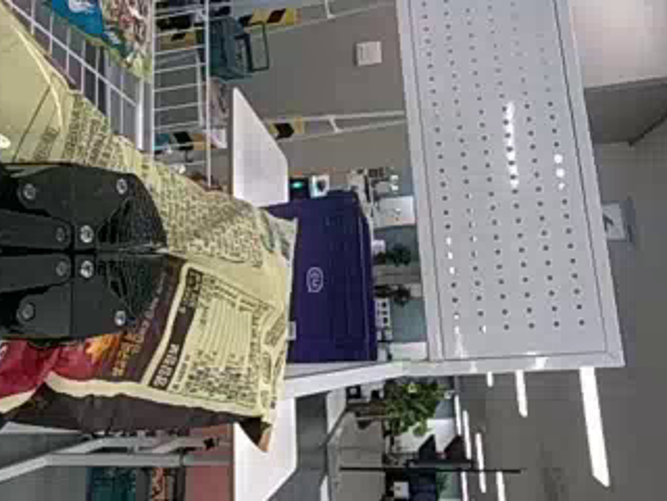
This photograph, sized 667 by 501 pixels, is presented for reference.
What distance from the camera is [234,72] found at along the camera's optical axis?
2064 mm

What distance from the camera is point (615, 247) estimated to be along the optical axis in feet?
9.663

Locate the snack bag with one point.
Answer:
(213,303)

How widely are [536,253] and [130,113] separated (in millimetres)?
507

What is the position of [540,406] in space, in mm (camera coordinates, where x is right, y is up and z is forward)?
(1781, -1339, 3947)

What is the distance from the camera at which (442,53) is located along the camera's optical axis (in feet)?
1.734

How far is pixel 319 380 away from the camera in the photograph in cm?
38.4

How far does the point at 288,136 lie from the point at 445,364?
1938mm

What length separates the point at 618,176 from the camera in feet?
9.569

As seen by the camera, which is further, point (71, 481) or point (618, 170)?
point (618, 170)

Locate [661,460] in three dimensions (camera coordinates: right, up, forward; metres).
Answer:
(1.844, -1.180, 2.599)

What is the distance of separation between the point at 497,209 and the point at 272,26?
89.93 inches

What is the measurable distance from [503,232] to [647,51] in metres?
2.216

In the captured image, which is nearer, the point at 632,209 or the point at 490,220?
the point at 490,220

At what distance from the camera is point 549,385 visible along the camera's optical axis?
3.783m

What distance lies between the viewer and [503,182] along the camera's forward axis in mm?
498

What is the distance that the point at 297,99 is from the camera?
7.779ft

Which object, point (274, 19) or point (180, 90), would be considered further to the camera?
point (274, 19)
